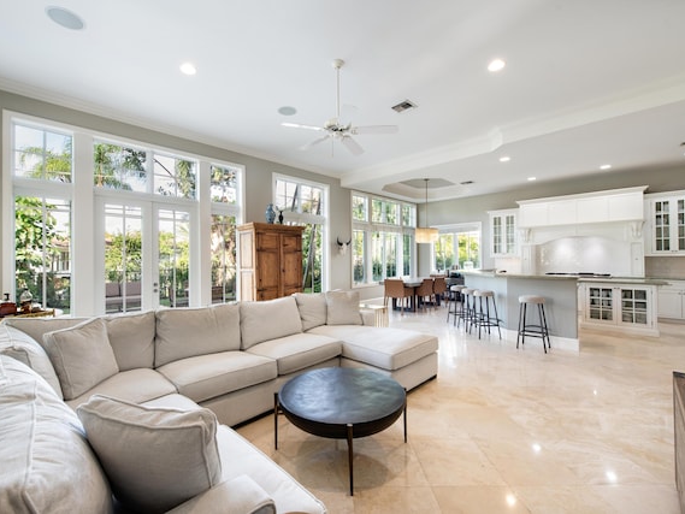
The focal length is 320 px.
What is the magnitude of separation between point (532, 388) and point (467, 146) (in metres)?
3.87

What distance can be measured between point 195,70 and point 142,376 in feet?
9.93

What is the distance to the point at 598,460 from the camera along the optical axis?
2.20m

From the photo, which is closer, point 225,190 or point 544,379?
point 544,379

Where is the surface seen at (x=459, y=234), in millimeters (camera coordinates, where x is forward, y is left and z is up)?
(9593, -3430, 680)

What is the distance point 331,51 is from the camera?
9.99ft

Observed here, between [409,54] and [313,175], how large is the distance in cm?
406

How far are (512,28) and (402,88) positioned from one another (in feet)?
4.00

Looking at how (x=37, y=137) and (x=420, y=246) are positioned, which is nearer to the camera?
(x=37, y=137)

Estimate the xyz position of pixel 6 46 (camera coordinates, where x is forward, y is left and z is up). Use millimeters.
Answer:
(2897, 3139, 1967)

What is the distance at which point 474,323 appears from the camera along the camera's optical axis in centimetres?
573

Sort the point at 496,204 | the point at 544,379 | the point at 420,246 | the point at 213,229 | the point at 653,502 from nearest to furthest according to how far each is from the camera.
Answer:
the point at 653,502
the point at 544,379
the point at 213,229
the point at 496,204
the point at 420,246

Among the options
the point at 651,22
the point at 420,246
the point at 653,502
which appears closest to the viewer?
the point at 653,502

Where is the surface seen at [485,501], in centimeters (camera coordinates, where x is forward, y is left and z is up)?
(184, -81, -138)

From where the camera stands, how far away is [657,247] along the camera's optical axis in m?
6.43

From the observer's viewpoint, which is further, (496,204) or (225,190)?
(496,204)

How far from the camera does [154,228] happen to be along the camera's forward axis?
186 inches

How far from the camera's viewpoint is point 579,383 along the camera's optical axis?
347 cm

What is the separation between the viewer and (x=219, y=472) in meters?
1.04

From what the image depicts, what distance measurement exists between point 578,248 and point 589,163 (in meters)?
2.24

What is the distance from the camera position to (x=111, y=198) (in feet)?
14.2

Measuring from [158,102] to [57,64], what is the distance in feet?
3.33

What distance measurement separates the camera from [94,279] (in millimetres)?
4140
